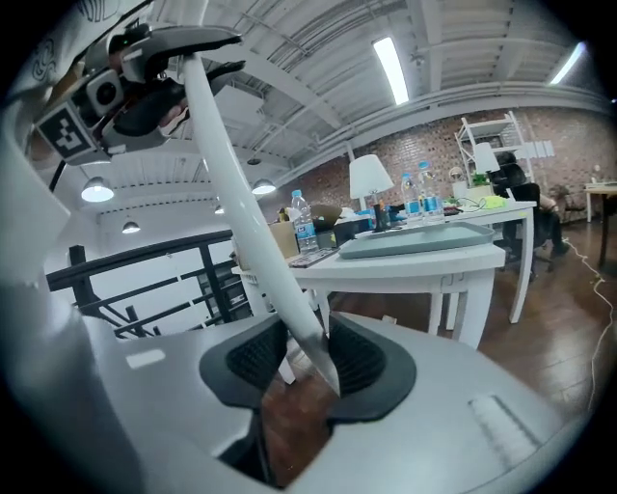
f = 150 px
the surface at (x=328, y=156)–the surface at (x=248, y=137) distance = 72.2 inches
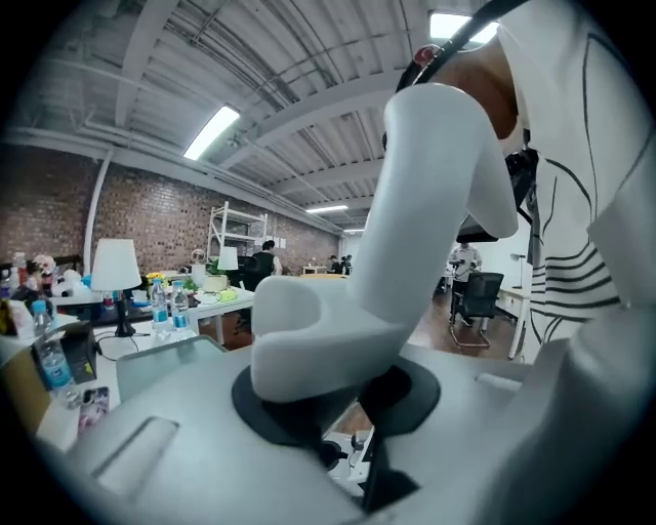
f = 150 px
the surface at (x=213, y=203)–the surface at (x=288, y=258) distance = 101.9 inches
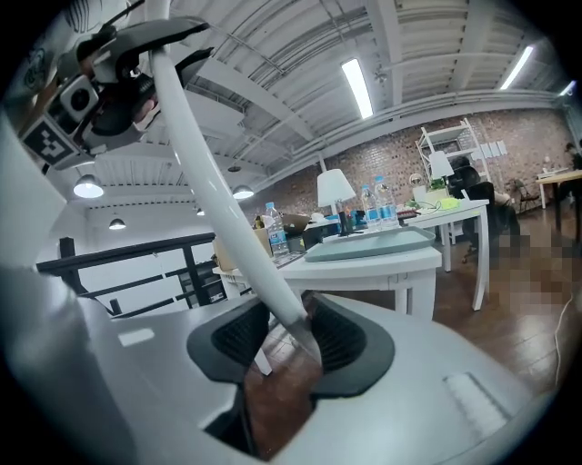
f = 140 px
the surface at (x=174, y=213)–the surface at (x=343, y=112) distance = 244.1 inches
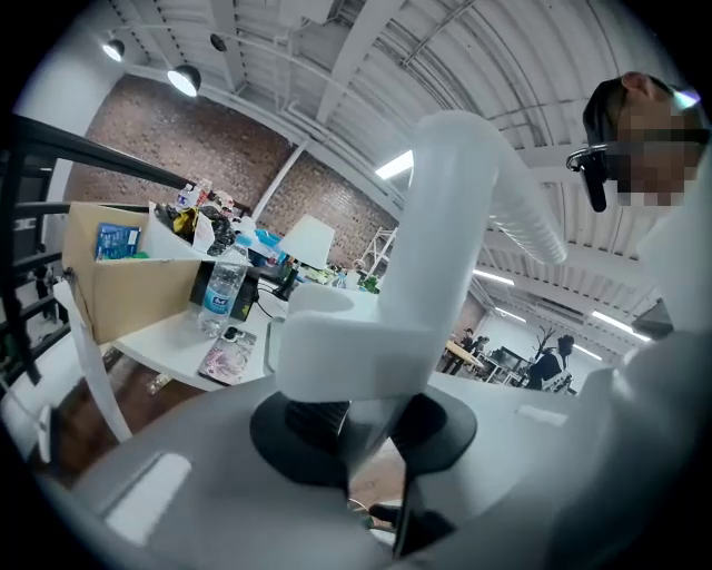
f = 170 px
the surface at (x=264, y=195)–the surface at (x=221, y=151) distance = 45.2 inches
